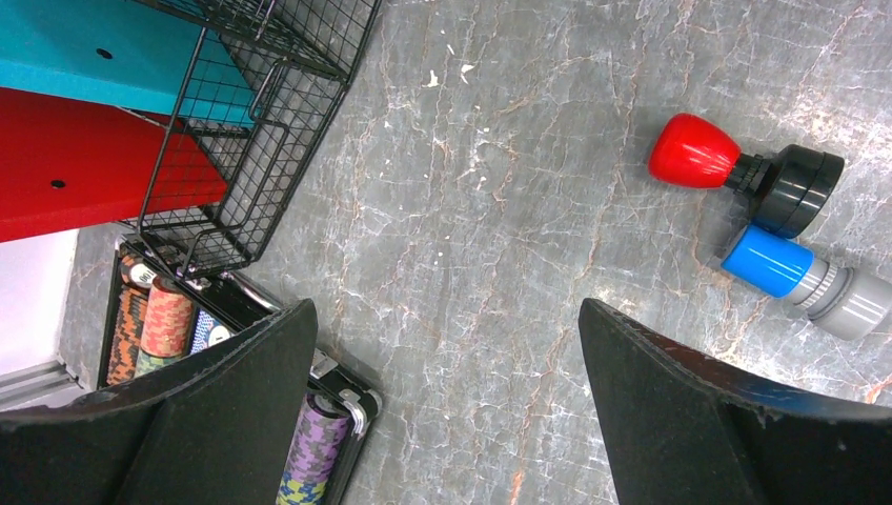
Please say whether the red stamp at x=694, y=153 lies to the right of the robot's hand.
Yes
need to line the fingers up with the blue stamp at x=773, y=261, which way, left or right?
Right for the blue stamp at x=773, y=261.
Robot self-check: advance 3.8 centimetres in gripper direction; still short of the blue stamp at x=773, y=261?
Yes
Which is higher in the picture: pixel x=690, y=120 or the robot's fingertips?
Pixel x=690, y=120 is higher in the picture.
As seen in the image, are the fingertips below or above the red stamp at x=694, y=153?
In the image, the fingertips are below the red stamp at x=694, y=153.
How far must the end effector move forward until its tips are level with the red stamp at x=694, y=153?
9.5 centimetres forward.
